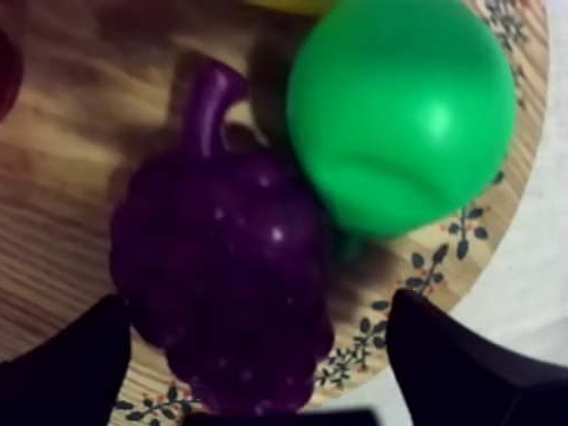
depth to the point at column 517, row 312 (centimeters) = 21.0
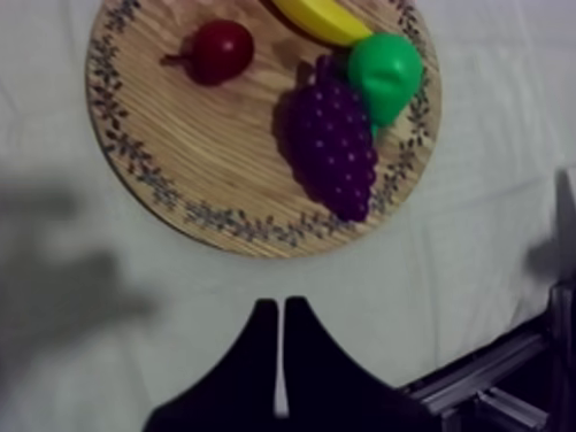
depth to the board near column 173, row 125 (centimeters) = 34.4
